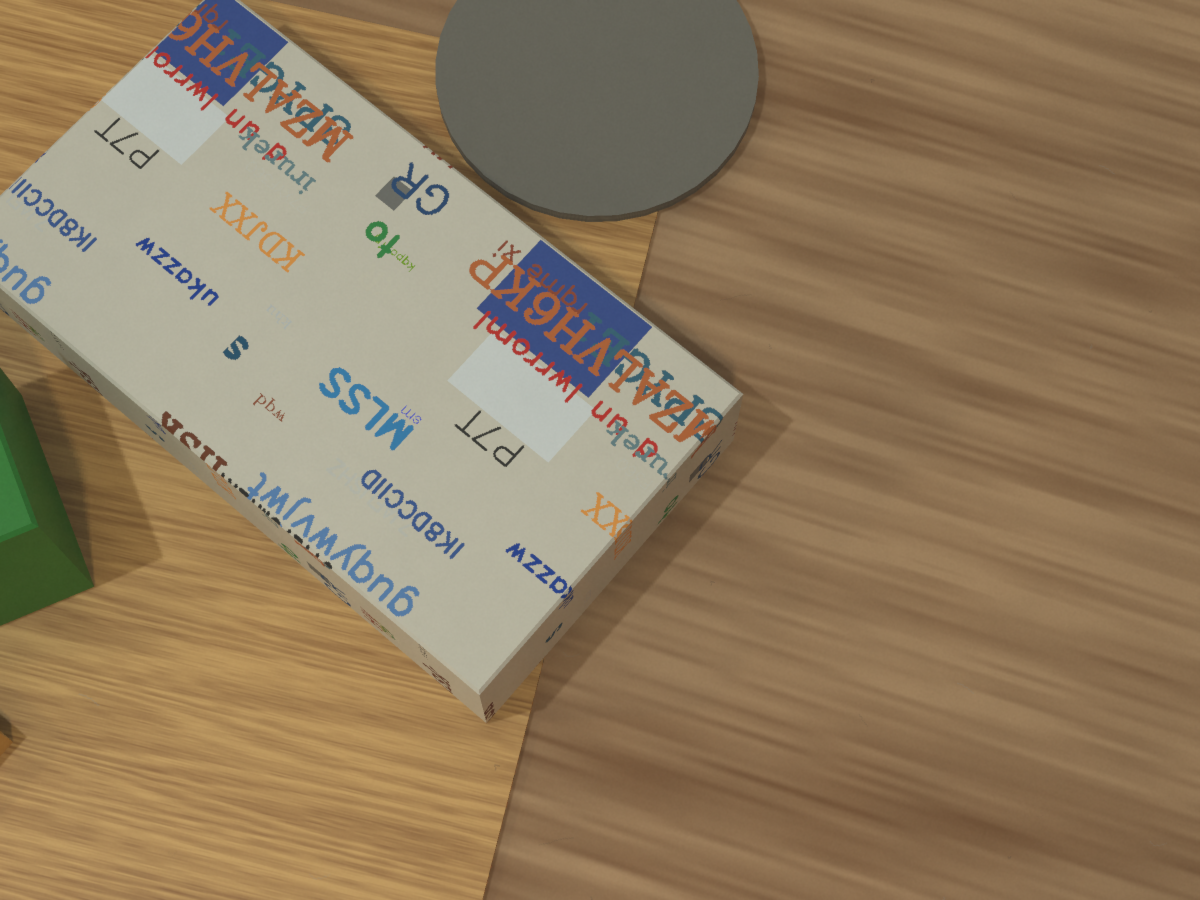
The spot at pixel (x=656, y=170) is at a depth of 54.9cm.
The depth of the spot at pixel (x=298, y=289) is 50.2cm.
In camera coordinates, the spot at pixel (x=430, y=340) has a depth of 49.8cm.
From the lens, the spot at pixel (x=373, y=197) is about 51.0cm away.
The distance from the camera to the spot at pixel (x=647, y=474) comes out to 48.7cm.
The picture puts the spot at pixel (x=463, y=1) at a depth of 56.6cm.
The spot at pixel (x=662, y=0) has a depth from the camera of 56.6cm.
